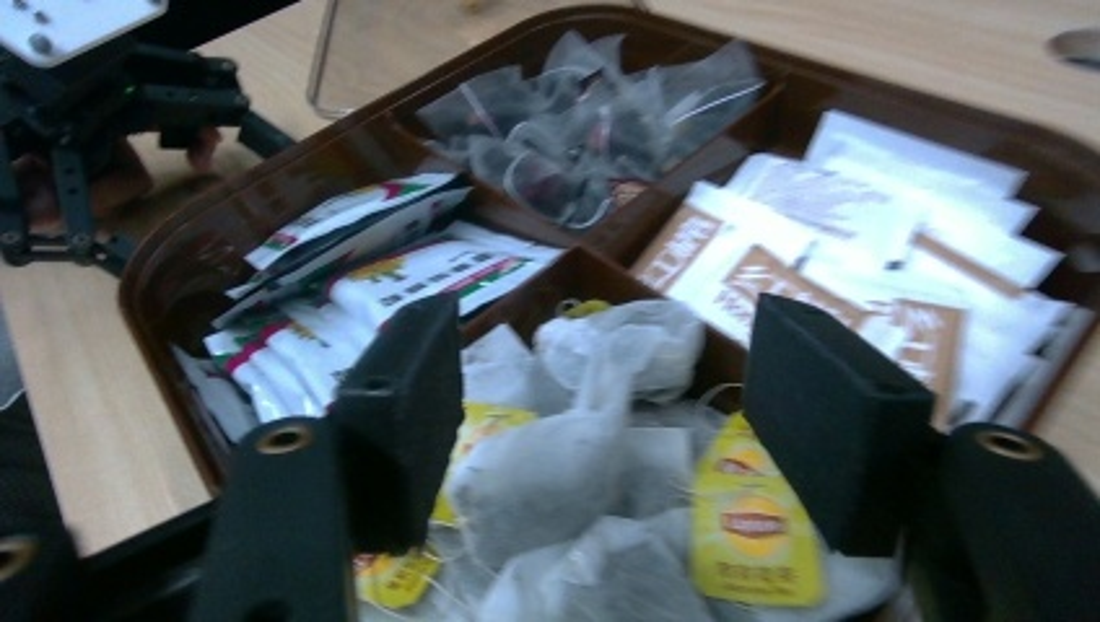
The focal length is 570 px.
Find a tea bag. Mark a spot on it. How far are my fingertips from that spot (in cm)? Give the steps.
Where the fingertips would meet: pixel (593, 343), depth ~ 11.2 cm
Tea bag: pixel (527, 488), depth ~ 13.1 cm
Forward = object depth - fingertip depth = 13.1 - 11.2 = 1.9 cm
Right of the fingertips ~ -1.4 cm
Down from the fingertips ~ 3.5 cm
Total distance = sqrt(forward**2 + right**2 + down**2) = sqrt(1.9**2 + (-1.4)**2 + 3.5**2) = 4.2 cm
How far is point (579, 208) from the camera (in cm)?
22.4
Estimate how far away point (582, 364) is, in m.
0.171
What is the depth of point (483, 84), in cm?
26.6
